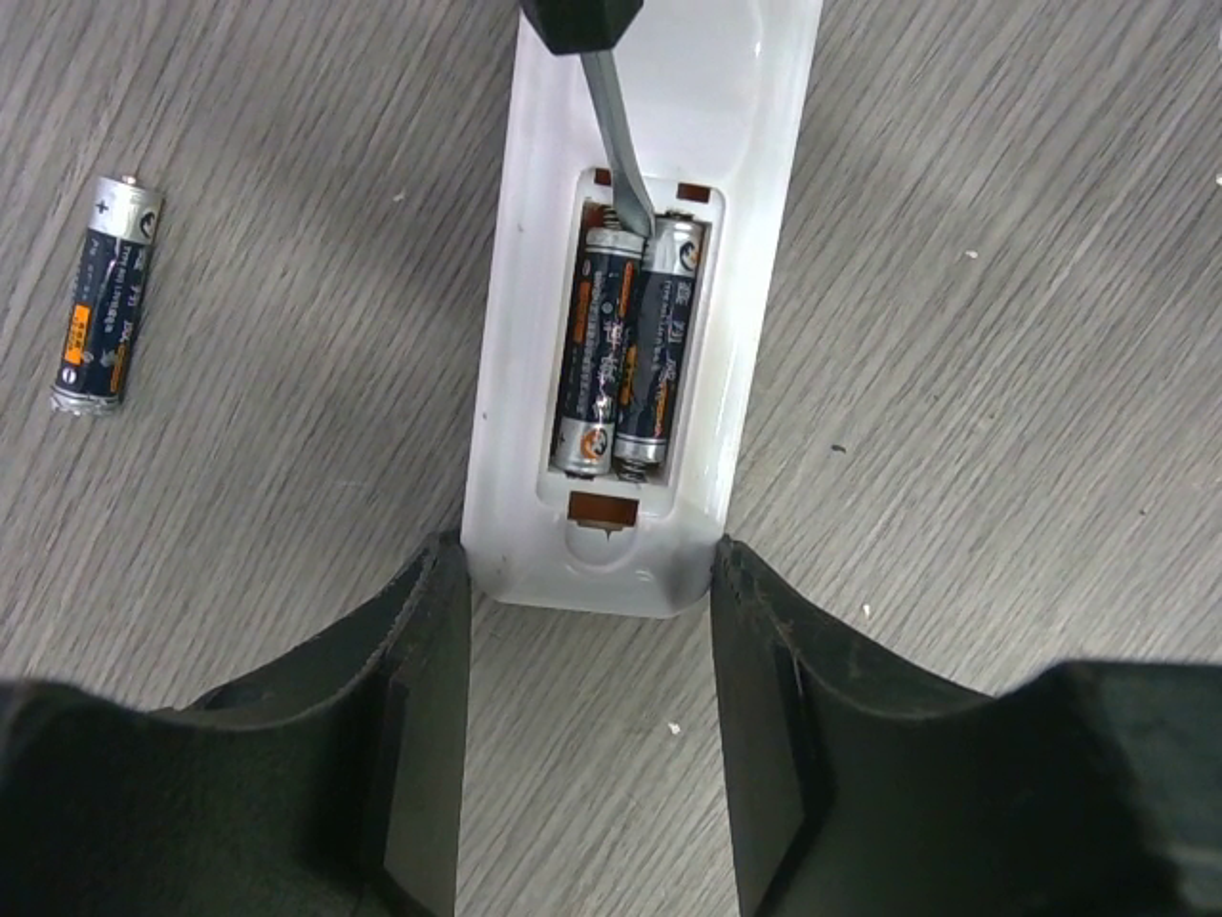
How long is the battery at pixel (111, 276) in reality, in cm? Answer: 4.2 cm
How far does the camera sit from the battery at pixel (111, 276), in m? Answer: 0.128 m
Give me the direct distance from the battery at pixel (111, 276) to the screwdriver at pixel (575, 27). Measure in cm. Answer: 9.6 cm
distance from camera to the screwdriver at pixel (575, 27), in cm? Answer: 8.1 cm
